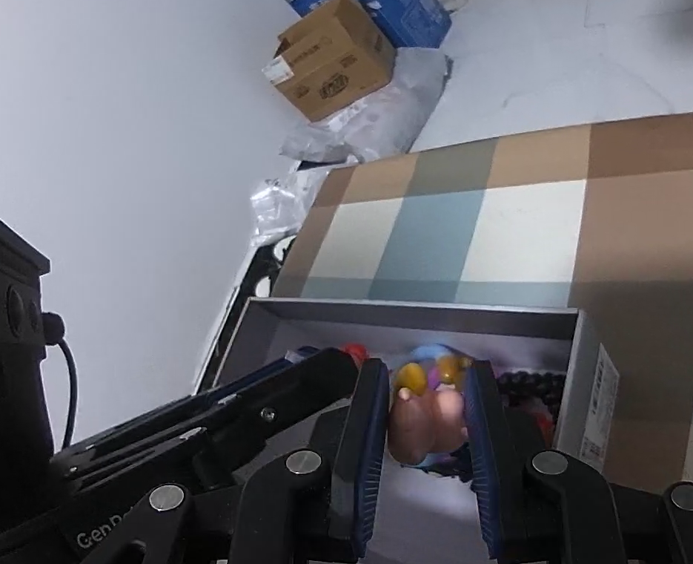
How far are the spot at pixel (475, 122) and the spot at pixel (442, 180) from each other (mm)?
approximately 760mm
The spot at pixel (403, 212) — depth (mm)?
approximately 297mm
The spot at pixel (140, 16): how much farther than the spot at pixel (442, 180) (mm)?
approximately 588mm
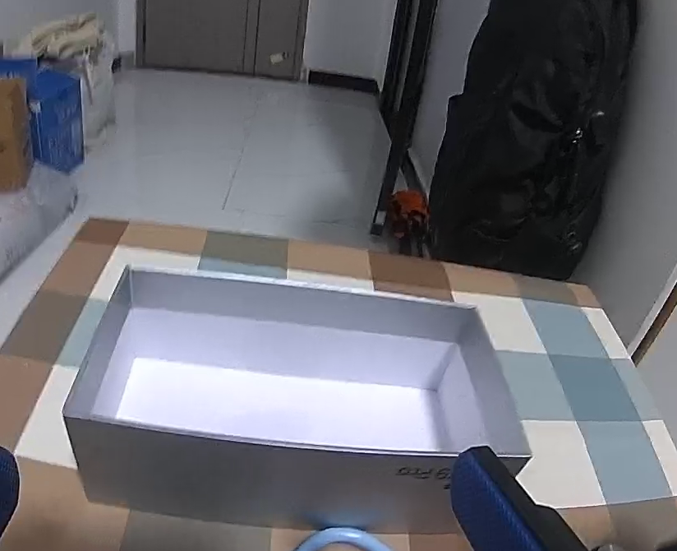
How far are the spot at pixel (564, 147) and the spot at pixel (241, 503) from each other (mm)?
approximately 483mm
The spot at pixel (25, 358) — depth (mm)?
approximately 240mm
